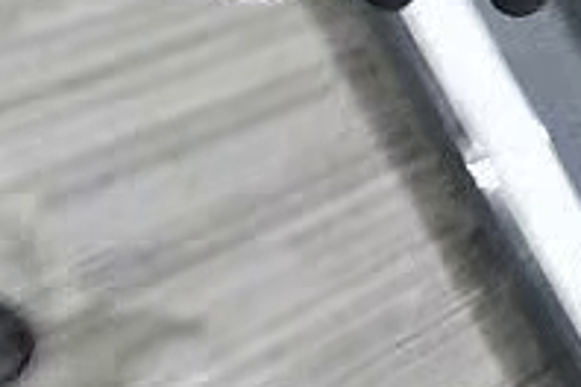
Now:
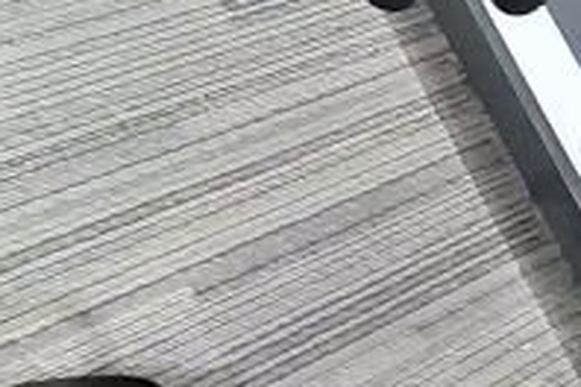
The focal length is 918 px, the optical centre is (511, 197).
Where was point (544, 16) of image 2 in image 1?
out of view
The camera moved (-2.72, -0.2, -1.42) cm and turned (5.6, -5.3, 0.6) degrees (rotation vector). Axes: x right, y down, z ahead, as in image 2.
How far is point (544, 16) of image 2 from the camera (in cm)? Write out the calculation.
Match in image 1: out of view, so can't triangulate
Depth ≈ 60.3 cm
